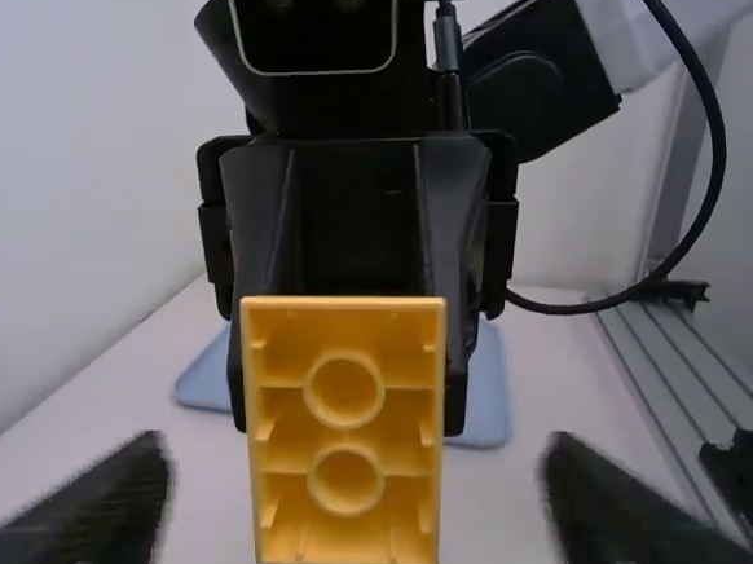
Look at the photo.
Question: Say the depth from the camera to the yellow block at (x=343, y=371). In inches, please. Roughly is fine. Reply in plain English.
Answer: From the lens, the yellow block at (x=343, y=371) is about 3 inches away.

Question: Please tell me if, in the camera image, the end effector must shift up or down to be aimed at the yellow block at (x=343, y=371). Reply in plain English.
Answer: Judging by the wrist camera, the tool tip reaches alignment with the yellow block at (x=343, y=371) by moving up.

